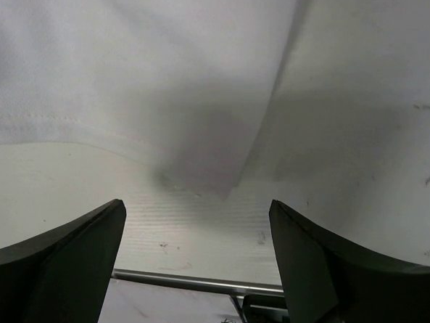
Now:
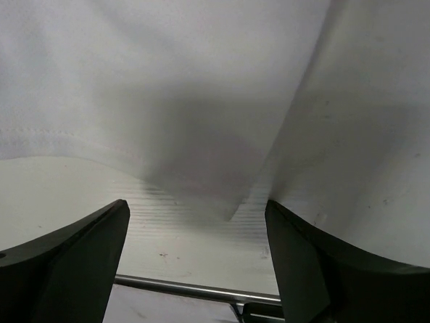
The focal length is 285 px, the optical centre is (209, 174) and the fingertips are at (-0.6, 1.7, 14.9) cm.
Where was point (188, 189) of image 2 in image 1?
[186, 172]
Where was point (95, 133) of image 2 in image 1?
[98, 119]
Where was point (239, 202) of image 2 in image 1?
[234, 184]
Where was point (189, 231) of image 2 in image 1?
[188, 219]
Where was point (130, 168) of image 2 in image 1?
[131, 153]
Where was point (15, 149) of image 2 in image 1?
[23, 134]
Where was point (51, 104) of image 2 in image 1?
[58, 90]
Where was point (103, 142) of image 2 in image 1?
[106, 127]
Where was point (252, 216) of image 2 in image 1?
[247, 199]
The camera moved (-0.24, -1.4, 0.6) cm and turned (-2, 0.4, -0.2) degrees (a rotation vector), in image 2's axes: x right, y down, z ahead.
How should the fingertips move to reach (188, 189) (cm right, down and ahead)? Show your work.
In image 1: (186, 172)
Lens distortion: small
Without the rotation = (186, 172) rotated by (2, -0.4, 0.2) degrees = (184, 162)
Shift in y = 162 - 189 = -27 px
Pixels from centre = 162 - 174 = -12 px
Depth = (focal length · move down - pixels from centre · move ahead) / shift = (285 · (-1.4) - (-12) · 0.6) / (-27) = (-399 - (-7.2)) / (-27) = -391.8 / (-27) = 14.5 cm
Right of the camera = (x - centre x) · depth / focal length = (188 - 209) · 14.5 / 285 = -1.1 cm
Down from the camera = (y - centre y) · depth / focal length = (189 - 174) · 14.5 / 285 = 0.8 cm
From the fingertips = (right, down, depth) - fingertips = (-1.1, 0.8, 14.5) - (-0.6, 1.7, 14.9) = (-0.5, -0.9, -0.4) cm
Would closing now pinch that exact spot? yes
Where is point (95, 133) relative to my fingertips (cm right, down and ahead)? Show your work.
In image 1: (98, 119)
Lens distortion: small
Without the rotation = (98, 119) rotated by (2, -0.4, 0.2) degrees = (95, 108)
Shift in y = 108 - 133 = -25 px
Pixels from centre = 108 - 174 = -66 px
Depth = (focal length · move down - pixels from centre · move ahead) / shift = (285 · (-1.4) - (-66) · 0.6) / (-25) = (-399 - (-39.6)) / (-25) = -359.4 / (-25) = 14.4 cm
Right of the camera = (x - centre x) · depth / focal length = (95 - 209) · 14.4 / 285 = -5.8 cm
Down from the camera = (y - centre y) · depth / focal length = (133 - 174) · 14.4 / 285 = -2.1 cm
From the fingertips = (right, down, depth) - fingertips = (-5.8, -2.1, 14.4) - (-0.6, 1.7, 14.9) = (-5.2, -3.8, -0.5) cm
Would closing now pinch that exact spot? no
